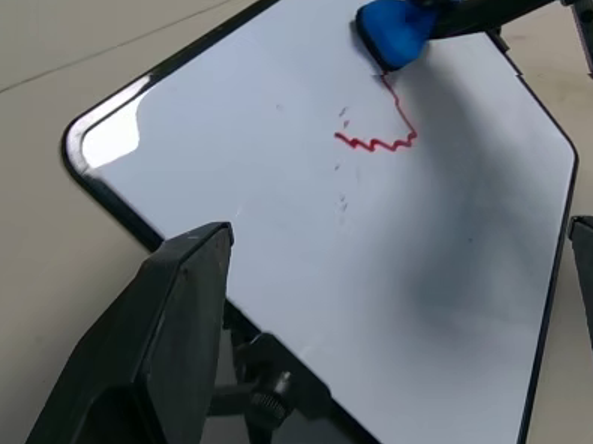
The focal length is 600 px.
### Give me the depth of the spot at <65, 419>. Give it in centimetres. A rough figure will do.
7

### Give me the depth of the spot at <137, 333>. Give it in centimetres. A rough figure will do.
8

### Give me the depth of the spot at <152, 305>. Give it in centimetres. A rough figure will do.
8

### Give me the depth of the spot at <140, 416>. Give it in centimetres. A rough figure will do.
8

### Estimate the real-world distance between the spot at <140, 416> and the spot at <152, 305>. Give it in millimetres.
15

